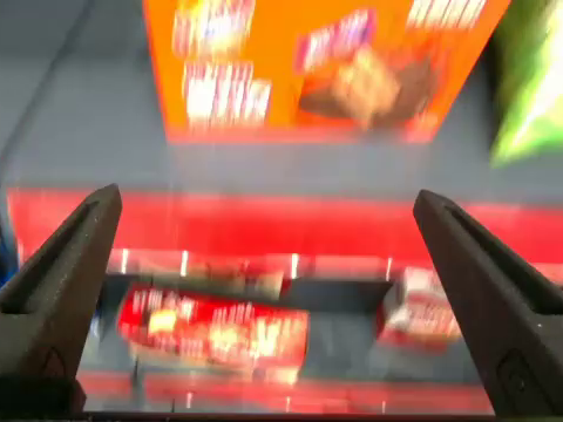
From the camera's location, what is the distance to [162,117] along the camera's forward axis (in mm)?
252

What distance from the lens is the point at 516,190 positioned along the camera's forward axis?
24.0cm

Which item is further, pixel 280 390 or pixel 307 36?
pixel 280 390

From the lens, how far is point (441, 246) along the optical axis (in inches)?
4.45

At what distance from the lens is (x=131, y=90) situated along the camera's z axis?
26.7 centimetres

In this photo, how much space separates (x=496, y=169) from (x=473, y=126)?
4.0cm

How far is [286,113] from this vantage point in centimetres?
24.5

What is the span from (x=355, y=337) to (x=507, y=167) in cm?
42.5

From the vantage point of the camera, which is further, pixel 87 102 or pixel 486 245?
pixel 87 102

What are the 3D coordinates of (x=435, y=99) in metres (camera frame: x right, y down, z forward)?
(0.093, -0.069, 0.244)

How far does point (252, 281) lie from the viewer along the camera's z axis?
62.1cm

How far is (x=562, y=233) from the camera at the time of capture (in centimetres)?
24.7

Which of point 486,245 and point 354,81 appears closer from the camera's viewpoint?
point 486,245

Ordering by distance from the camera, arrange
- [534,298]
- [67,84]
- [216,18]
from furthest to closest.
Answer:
[67,84], [216,18], [534,298]

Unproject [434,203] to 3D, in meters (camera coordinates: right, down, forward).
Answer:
(0.045, -0.002, 0.119)

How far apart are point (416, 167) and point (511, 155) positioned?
2.60 inches

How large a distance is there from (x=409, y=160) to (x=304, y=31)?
10.3 cm

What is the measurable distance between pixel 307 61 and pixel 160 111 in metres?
0.106

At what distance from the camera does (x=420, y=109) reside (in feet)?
0.822

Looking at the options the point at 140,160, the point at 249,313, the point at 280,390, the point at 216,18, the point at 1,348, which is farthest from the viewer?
the point at 280,390

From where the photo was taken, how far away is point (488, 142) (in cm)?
26.6

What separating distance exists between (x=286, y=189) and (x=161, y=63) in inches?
3.94

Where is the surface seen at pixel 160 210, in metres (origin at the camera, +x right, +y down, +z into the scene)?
(-0.071, 0.000, 0.219)
